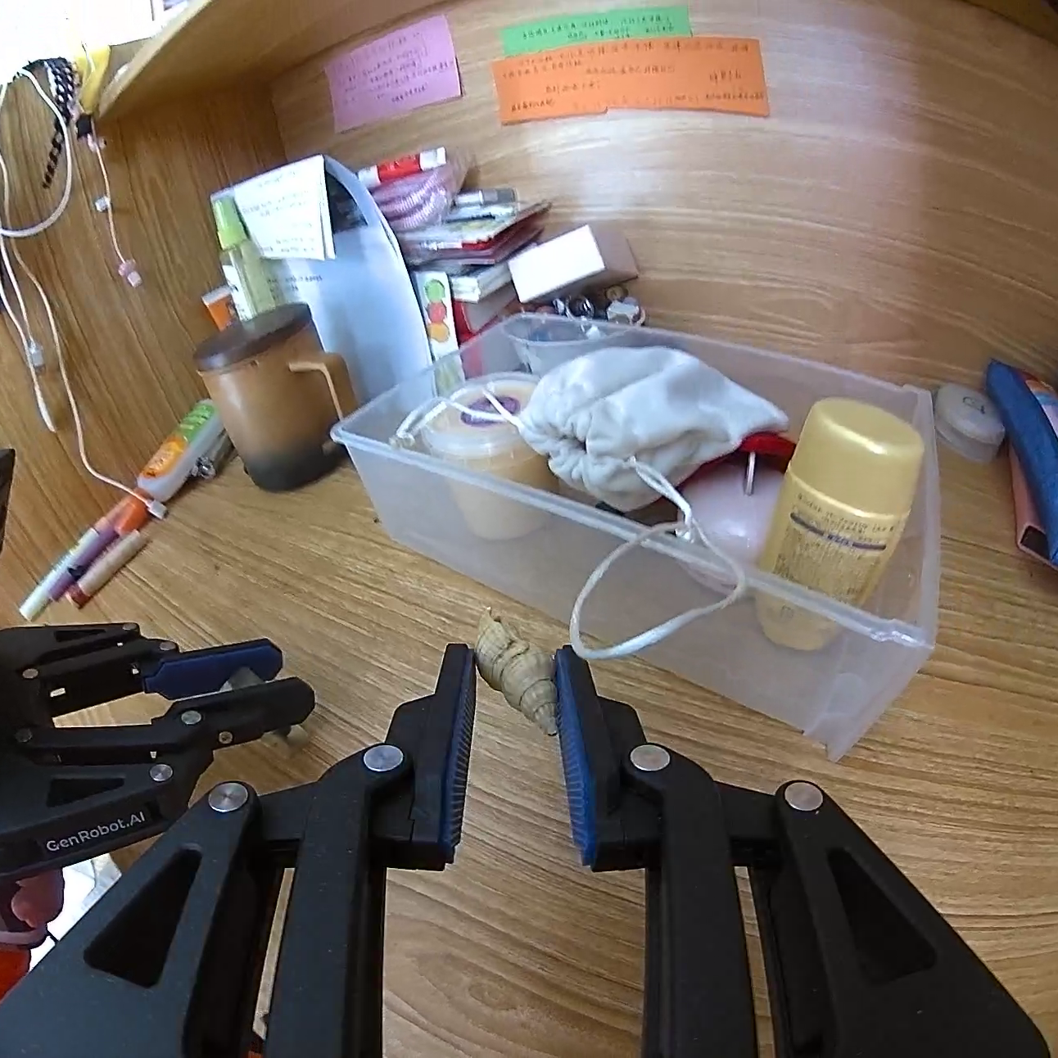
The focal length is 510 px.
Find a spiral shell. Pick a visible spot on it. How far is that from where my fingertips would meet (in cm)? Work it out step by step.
Where the fingertips would meet: at (513, 677), depth ≈ 12.9 cm
Spiral shell: at (517, 680), depth ≈ 11.5 cm
Ahead = object depth − fingertip depth = 11.5 − 12.9 = -1.4 cm
Right of the fingertips ≈ 0.1 cm
Down from the fingertips ≈ -0.4 cm
Straight-line distance = √(ahead² + right² + down²) = √((-1.4)² + 0.1² + (-0.4)²) = 1.5 cm
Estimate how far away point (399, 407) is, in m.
0.259
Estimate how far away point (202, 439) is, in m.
0.375
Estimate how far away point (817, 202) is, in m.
0.248
